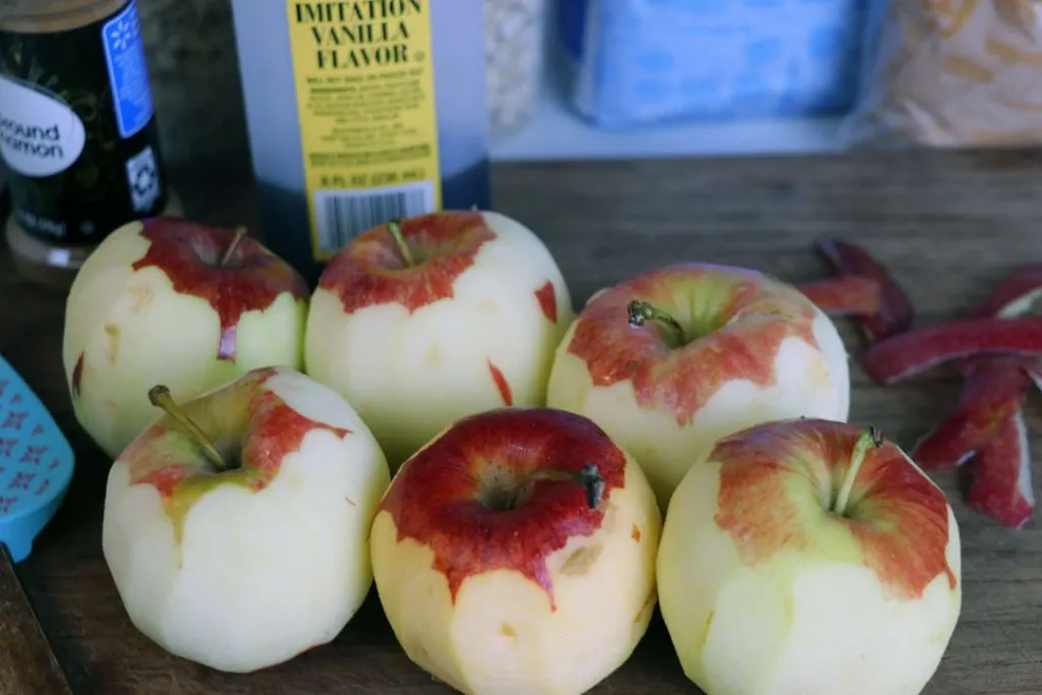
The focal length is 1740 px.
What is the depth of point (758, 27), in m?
0.58
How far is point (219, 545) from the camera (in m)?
0.39
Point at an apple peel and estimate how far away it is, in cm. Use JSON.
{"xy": [975, 413], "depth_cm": 48.0}
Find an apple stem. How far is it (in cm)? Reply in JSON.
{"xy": [856, 467], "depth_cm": 38.9}
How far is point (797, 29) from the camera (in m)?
0.58
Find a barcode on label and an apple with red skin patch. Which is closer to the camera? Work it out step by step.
Barcode on label: at (365, 211), depth ≈ 50.3 cm
Apple with red skin patch: at (244, 520), depth ≈ 39.5 cm
Comparison: 39.5 < 50.3
Answer: apple with red skin patch
